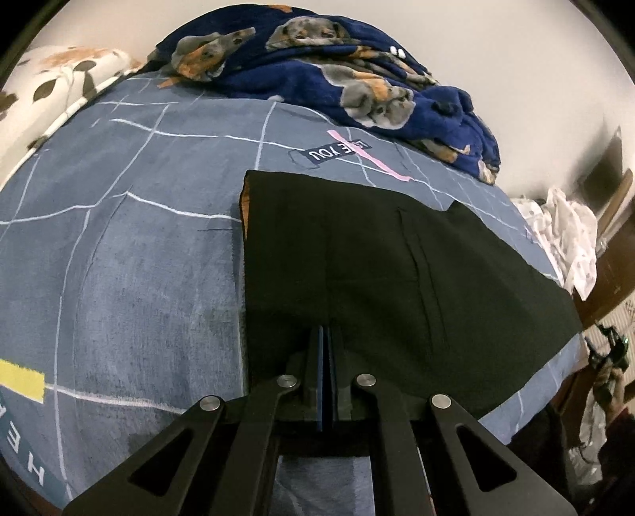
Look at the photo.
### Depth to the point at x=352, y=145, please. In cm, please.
The camera is 29.5cm from the point at x=352, y=145.

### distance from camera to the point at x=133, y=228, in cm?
I'd say 10.9cm.

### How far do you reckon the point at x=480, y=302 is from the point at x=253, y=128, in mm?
About 295mm.

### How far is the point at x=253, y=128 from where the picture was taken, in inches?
Depth: 9.3in.

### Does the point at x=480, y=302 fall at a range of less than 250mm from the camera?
yes

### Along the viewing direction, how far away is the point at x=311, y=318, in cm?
12.5cm or so.

